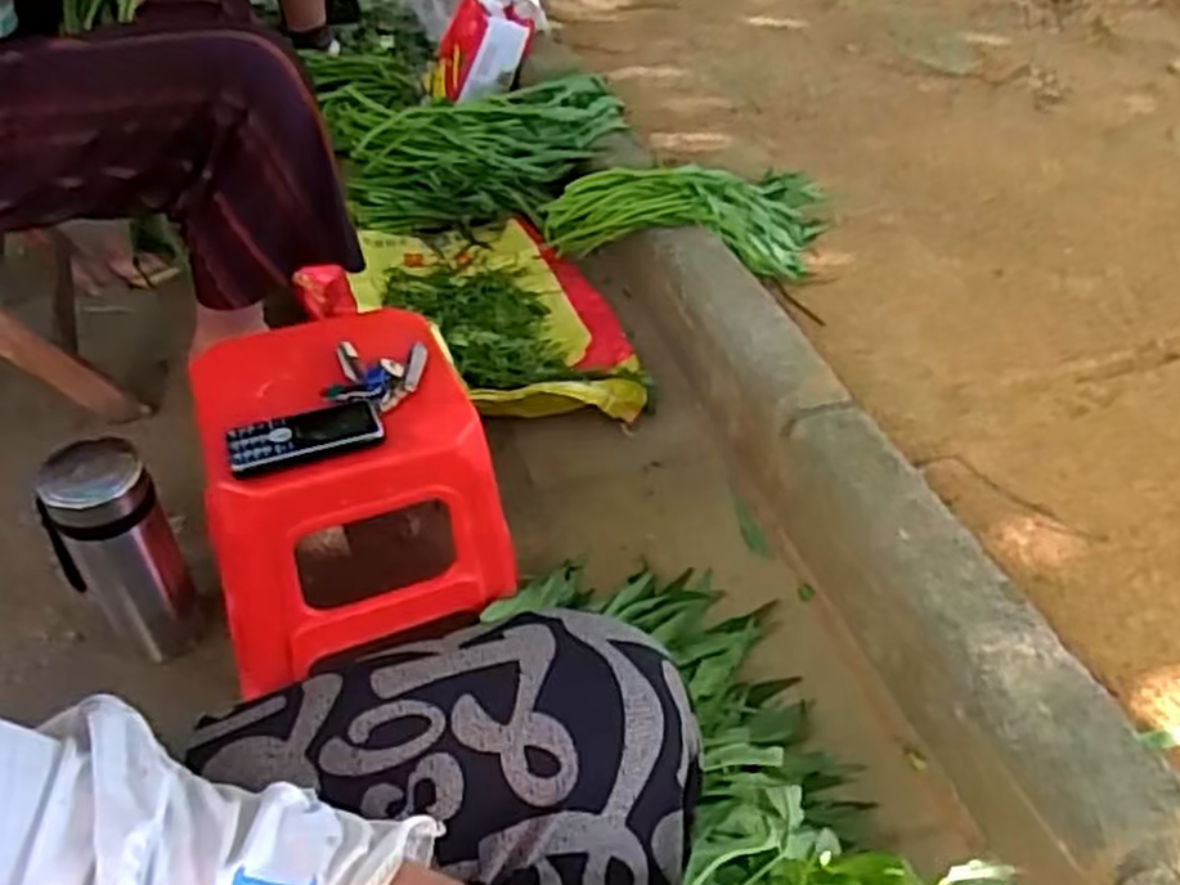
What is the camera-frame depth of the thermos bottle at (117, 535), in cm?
87.2
